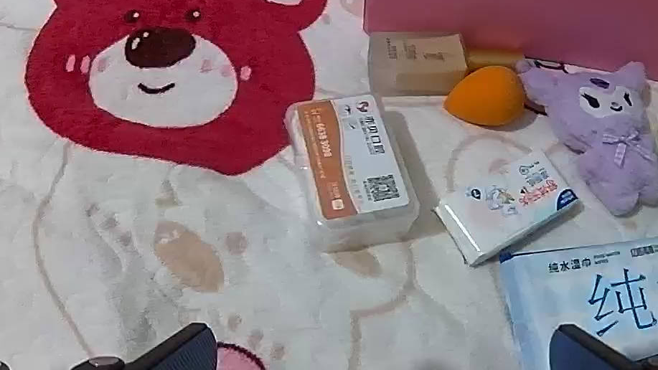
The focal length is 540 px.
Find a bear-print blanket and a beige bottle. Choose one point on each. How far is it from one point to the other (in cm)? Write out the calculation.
Bear-print blanket: pixel (85, 207), depth: about 26.9 cm
Beige bottle: pixel (419, 59), depth: about 32.5 cm
Offset across the image: about 20.9 cm
Depth offset = 32.5 - 26.9 = 5.6 cm
Distance = sqrt(offset across the image^2 + depth offset^2) = sqrt(20.9^2 + 5.6^2) = 21.6 cm
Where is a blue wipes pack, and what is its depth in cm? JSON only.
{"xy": [602, 306], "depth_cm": 27.5}
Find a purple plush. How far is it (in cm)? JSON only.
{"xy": [610, 135], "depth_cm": 30.1}
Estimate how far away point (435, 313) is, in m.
0.276
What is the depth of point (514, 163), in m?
0.307
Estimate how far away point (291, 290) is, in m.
0.271
